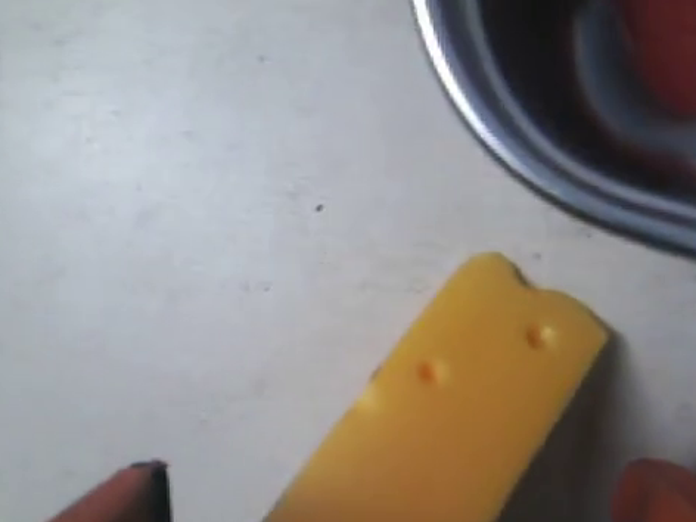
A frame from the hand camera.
How far the fingers are from the yellow cheese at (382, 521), in m?
=> 0.004
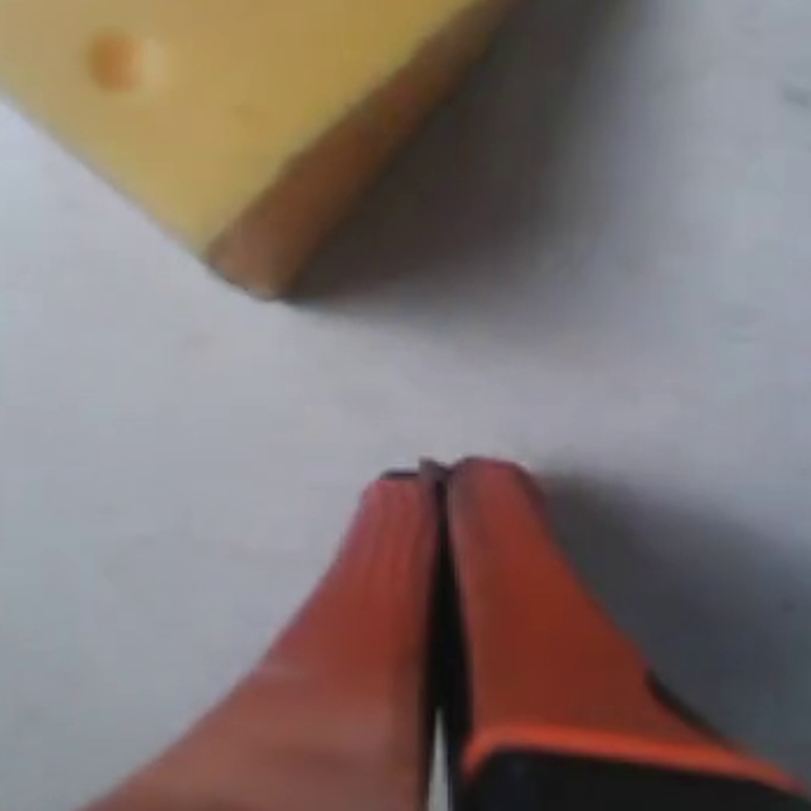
How far the fingers are from the yellow cheese, in m?
=> 0.060
